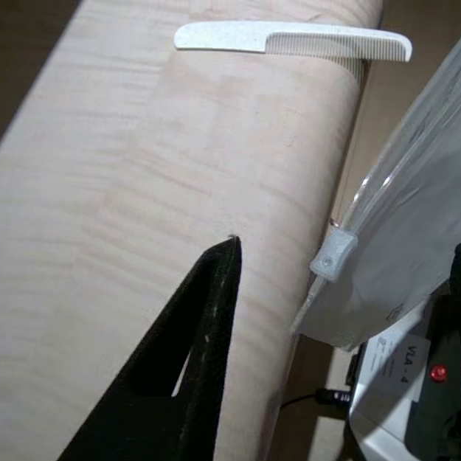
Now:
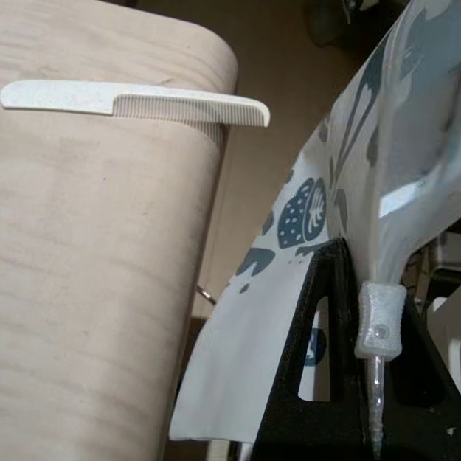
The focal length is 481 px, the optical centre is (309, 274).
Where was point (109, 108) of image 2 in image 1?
[262, 46]
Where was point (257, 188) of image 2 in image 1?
[394, 122]
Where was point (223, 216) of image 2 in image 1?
[359, 150]
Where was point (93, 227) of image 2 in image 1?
[246, 157]
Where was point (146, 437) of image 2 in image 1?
[281, 339]
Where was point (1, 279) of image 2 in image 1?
[174, 198]
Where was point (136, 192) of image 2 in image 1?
[283, 126]
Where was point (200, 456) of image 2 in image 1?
[321, 375]
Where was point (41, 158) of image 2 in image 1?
[206, 94]
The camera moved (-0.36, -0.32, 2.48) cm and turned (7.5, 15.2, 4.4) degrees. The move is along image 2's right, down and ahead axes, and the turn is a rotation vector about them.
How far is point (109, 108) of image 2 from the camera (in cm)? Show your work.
In image 1: (262, 46)
Lens distortion: small
With the camera's turn undone = (262, 46) rotated by (-7.5, -15.2, -4.4) degrees = (117, 116)
Shift in x = 117 - 109 = 8 px, too small to triangulate
Estimated depth ~ 30.7 cm
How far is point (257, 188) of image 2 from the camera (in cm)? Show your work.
In image 1: (394, 122)
Lens distortion: small
With the camera's turn undone = (394, 122) rotated by (-7.5, -15.2, -4.4) degrees = (256, 189)
Shift in x = 256 - 257 = -1 px, too small to triangulate
Estimated depth ~ 126.6 cm
